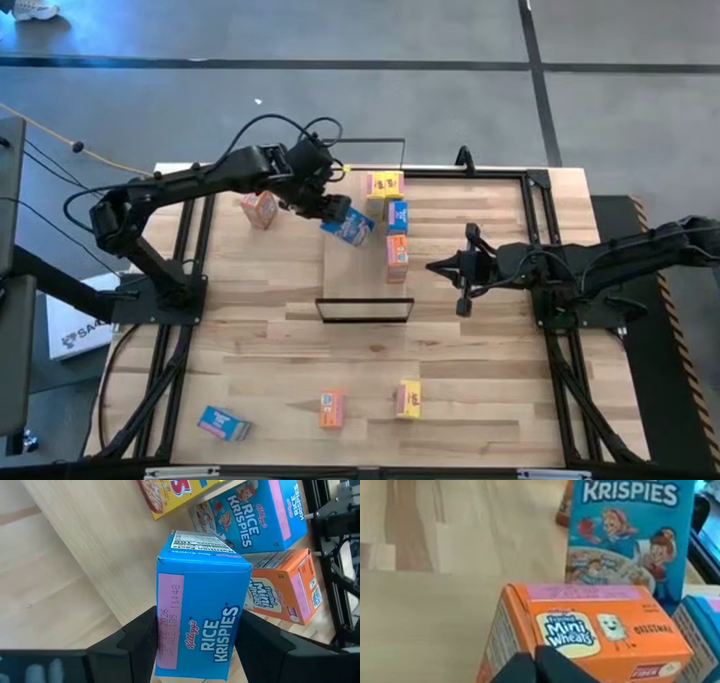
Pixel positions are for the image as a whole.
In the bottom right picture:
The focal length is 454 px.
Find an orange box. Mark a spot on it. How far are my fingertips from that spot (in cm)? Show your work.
Where the fingertips would meet: at (537, 663), depth ≈ 10.9 cm
Orange box: at (597, 635), depth ≈ 17.9 cm
Ahead = object depth − fingertip depth = 17.9 − 10.9 = 7.0 cm
Right of the fingertips ≈ 3.1 cm
Down from the fingertips ≈ 0.1 cm
Straight-line distance = √(ahead² + right² + down²) = √(7.0² + 3.1² + 0.1²) = 7.7 cm
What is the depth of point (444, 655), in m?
0.32
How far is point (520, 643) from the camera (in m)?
0.18
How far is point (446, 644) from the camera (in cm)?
32.4
